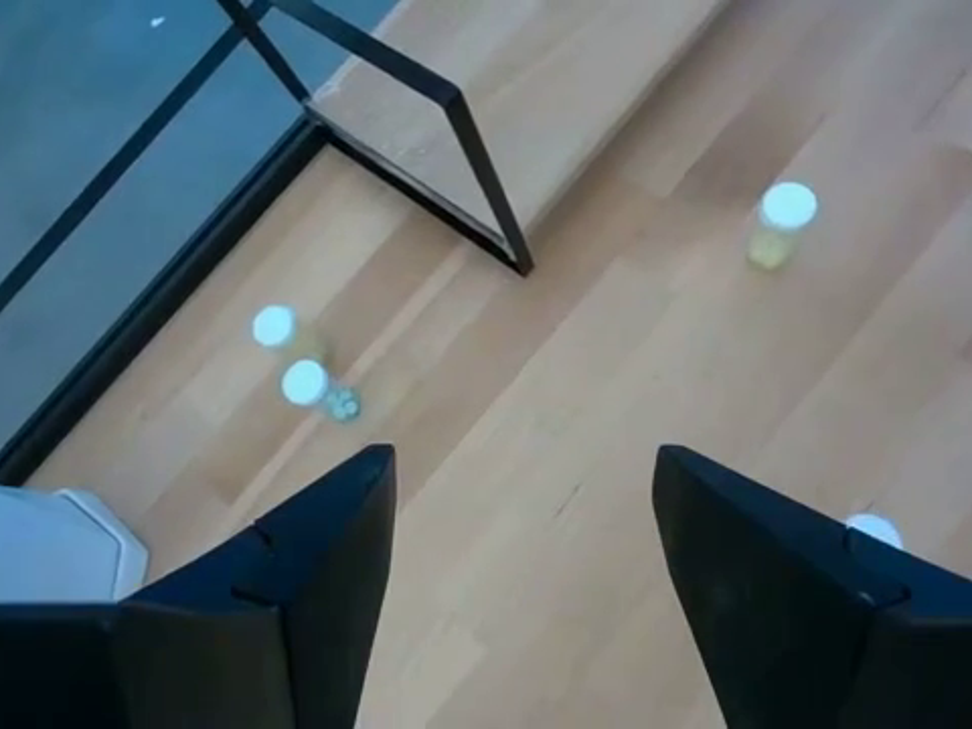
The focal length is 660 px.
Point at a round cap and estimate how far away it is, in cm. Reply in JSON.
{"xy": [788, 209], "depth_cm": 34.2}
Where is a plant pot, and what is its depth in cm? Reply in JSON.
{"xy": [45, 547], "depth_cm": 37.1}
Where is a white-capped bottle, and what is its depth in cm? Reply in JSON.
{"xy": [310, 391], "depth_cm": 38.2}
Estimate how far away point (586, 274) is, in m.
0.426
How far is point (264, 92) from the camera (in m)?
1.698
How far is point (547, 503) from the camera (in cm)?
39.0
